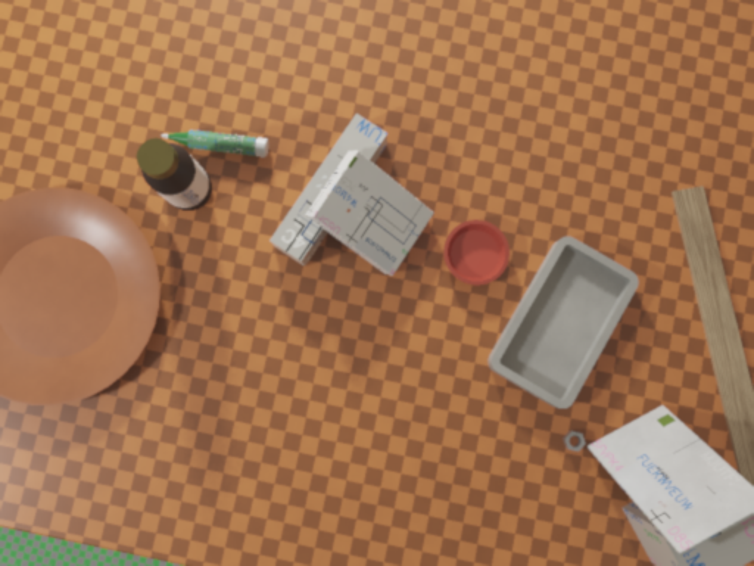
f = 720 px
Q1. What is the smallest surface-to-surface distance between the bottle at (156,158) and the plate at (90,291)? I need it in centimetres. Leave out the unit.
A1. 3.5

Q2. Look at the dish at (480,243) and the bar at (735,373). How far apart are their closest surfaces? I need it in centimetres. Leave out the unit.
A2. 16.3

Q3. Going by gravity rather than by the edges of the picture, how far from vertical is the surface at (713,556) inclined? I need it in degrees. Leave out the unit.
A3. 90

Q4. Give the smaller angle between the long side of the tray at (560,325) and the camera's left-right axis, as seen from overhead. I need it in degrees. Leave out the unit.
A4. 59

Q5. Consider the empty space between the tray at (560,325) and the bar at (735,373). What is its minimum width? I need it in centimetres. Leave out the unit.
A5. 5.7

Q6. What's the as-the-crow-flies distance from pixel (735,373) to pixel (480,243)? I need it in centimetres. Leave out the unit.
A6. 25.7

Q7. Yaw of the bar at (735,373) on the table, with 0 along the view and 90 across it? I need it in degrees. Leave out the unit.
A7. 10

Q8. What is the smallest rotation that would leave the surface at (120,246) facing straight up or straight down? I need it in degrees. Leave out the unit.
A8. 18

